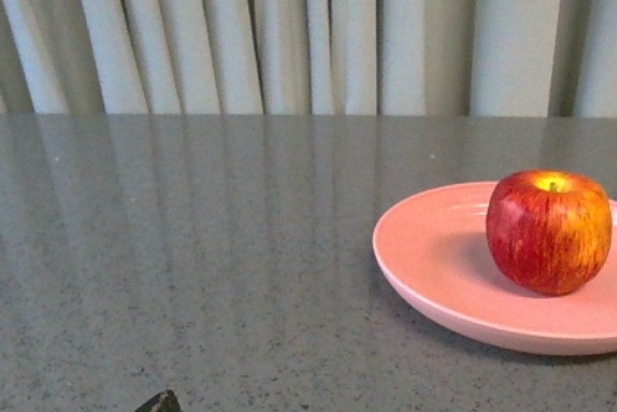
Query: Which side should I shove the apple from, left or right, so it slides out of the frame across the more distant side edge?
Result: Right.
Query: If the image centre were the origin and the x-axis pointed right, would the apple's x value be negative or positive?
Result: Positive.
